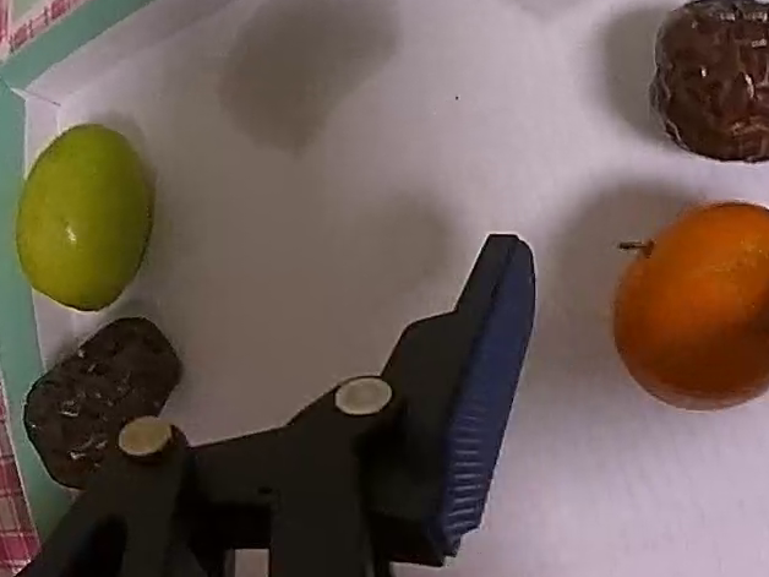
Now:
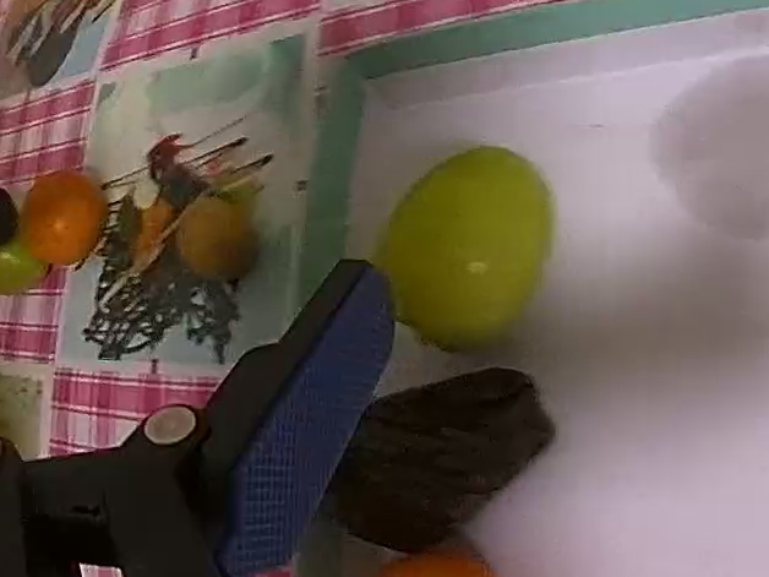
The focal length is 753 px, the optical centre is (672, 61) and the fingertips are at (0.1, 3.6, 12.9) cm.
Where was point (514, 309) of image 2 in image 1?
[128, 261]
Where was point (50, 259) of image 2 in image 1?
out of view
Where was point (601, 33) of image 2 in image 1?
out of view
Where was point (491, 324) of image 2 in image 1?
[105, 281]
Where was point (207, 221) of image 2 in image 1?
out of view
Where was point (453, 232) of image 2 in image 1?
[49, 211]
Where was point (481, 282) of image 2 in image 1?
[81, 248]
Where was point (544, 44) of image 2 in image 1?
[130, 15]
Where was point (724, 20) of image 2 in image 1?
out of view
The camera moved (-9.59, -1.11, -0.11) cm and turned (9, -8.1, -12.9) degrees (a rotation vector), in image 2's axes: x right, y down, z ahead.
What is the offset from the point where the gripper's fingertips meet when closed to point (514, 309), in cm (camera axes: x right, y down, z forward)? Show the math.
In image 1: (128, 261)
Lens distortion: too large to triangulate
Depth: about 16.1 cm
Right of the camera: about -3.6 cm
Down from the camera: about 5.6 cm
From the fingertips = (right, down, depth) - fingertips = (-3.6, 5.6, 16.1) - (0.1, 3.6, 12.9) = (-3.7, 2.0, 3.2) cm
Between the fingers? no
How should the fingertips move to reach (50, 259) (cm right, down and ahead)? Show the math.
In image 1: out of view, so can't triangulate
Depth: about 19.3 cm
Right of the camera: about -22.2 cm
Down from the camera: about 7.0 cm
From the fingertips = (right, down, depth) - fingertips = (-22.2, 7.0, 19.3) - (0.1, 3.6, 12.9) = (-22.3, 3.4, 6.4) cm
Between the fingers? no
